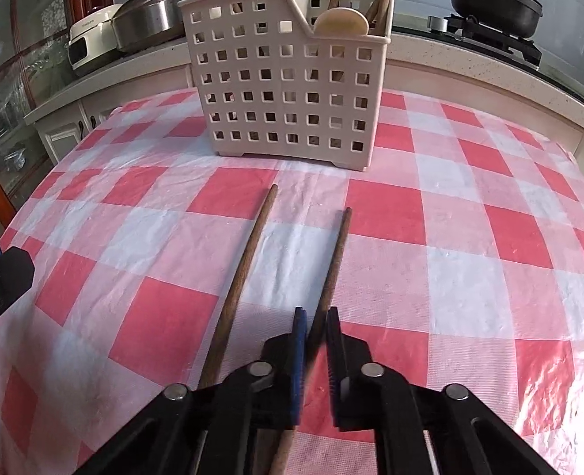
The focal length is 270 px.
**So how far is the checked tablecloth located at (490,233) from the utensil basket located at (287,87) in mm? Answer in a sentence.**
The distance from the checked tablecloth located at (490,233) to the utensil basket located at (287,87) is 178 millimetres.

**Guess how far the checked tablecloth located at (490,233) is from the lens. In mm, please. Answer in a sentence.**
The distance from the camera to the checked tablecloth located at (490,233) is 158 millimetres.

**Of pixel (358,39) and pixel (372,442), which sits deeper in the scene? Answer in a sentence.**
Checking pixel (358,39) against pixel (372,442), the farther from the camera turns out to be pixel (358,39).

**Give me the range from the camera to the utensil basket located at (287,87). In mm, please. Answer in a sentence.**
The distance between the lens and the utensil basket located at (287,87) is 172 millimetres.

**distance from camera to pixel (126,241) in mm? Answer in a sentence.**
The photo places pixel (126,241) at a depth of 179 millimetres.

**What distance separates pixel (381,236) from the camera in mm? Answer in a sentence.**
Pixel (381,236) appears at a camera distance of 163 millimetres.

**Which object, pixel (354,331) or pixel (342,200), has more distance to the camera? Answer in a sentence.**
Of pixel (354,331) and pixel (342,200), the one farther from the camera is pixel (342,200).

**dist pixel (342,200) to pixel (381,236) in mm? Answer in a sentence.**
Going straight from pixel (342,200) to pixel (381,236) covers 40 millimetres.

